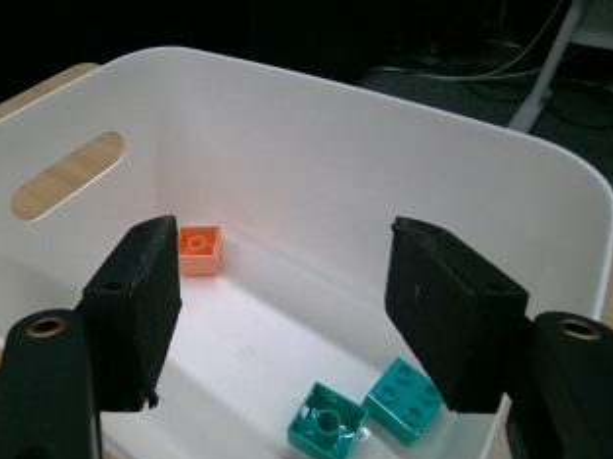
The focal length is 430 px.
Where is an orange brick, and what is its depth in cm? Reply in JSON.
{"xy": [198, 252], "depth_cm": 30.9}
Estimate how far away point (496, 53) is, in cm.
183.1
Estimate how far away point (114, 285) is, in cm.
7.4
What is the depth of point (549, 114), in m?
1.576
